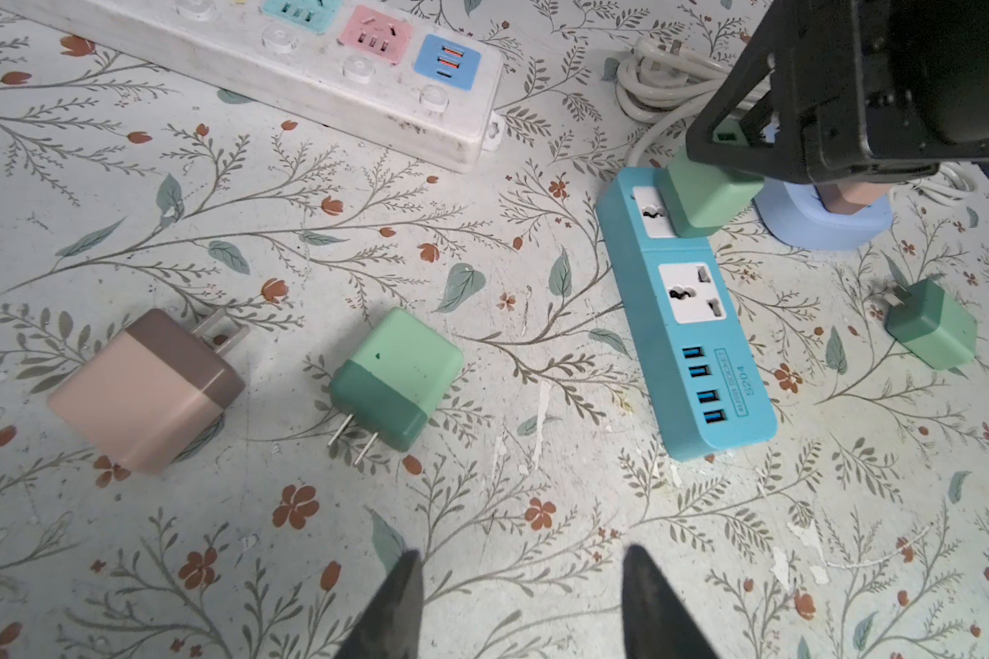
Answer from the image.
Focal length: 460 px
tool tip to the teal power strip seen at [715, 414] along axis (inches) = 4.8
the teal power strip seen at [715, 414] lateral side = right
lateral correction for the green plug seen at [930, 322] = right
